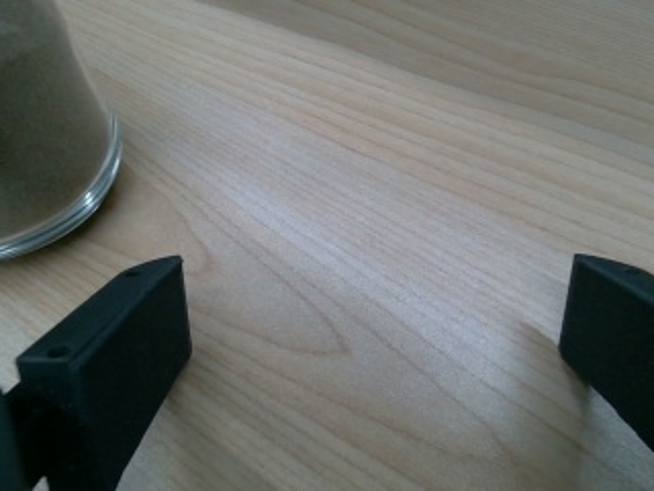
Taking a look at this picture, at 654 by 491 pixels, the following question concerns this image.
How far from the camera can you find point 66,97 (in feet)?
0.32

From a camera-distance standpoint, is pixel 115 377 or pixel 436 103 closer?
pixel 115 377

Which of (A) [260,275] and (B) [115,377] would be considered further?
(A) [260,275]

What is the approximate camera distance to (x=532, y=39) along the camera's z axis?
0.17 metres

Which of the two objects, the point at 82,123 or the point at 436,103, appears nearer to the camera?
the point at 82,123

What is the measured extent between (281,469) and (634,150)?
0.449 ft

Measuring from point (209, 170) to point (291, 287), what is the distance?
0.04m

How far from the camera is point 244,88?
0.15 m

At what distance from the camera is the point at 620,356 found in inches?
2.83

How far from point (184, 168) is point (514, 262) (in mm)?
94

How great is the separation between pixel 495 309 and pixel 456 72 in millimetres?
92

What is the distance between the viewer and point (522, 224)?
0.391 feet

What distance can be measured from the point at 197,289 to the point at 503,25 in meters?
0.15

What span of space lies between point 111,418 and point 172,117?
0.10 meters

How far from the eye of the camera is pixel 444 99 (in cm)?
14.8

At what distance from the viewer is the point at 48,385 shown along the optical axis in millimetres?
55

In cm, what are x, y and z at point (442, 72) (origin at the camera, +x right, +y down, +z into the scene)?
(4.1, -6.1, 15.6)

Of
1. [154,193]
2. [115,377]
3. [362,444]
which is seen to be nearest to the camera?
[115,377]

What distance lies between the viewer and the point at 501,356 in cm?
9.8

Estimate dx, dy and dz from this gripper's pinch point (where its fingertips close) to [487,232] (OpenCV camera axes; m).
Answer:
(0.032, -0.010, 0.005)

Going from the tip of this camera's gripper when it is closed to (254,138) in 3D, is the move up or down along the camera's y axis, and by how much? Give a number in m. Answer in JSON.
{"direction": "up", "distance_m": 0.039}

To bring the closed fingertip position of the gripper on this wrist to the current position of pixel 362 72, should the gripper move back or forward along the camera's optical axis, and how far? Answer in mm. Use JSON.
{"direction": "forward", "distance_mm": 43}

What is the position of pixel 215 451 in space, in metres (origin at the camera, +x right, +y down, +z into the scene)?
(-0.022, 0.040, 0.087)

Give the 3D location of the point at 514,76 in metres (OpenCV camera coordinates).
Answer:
(0.066, -0.060, 0.155)

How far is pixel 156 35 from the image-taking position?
0.544 feet

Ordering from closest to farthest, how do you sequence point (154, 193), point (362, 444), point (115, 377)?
point (115, 377) < point (362, 444) < point (154, 193)

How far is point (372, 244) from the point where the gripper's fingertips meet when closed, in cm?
0.7
